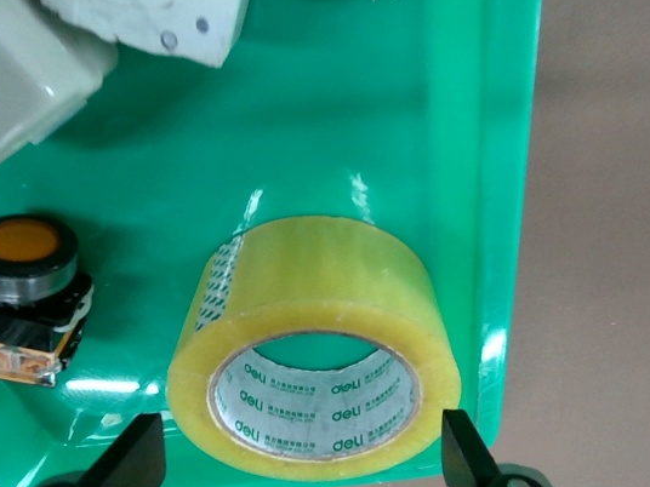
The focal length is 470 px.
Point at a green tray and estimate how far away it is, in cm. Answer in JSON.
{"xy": [428, 129], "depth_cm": 16.2}
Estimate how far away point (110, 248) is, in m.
0.184
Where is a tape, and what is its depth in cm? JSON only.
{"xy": [308, 348], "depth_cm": 22.3}
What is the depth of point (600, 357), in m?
0.242
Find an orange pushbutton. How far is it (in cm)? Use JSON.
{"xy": [20, 292], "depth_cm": 15.8}
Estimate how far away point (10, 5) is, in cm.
10.3
